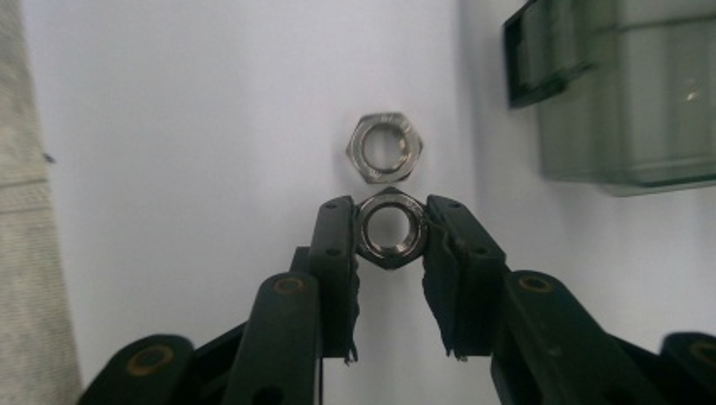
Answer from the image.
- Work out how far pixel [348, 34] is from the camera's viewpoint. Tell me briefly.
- Around 12.0 cm.
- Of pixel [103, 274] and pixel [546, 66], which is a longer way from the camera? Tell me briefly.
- I'd go with pixel [103, 274].
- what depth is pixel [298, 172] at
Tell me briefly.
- It's 12.3 cm away.
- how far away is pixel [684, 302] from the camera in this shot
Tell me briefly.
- Maybe 13.0 cm.
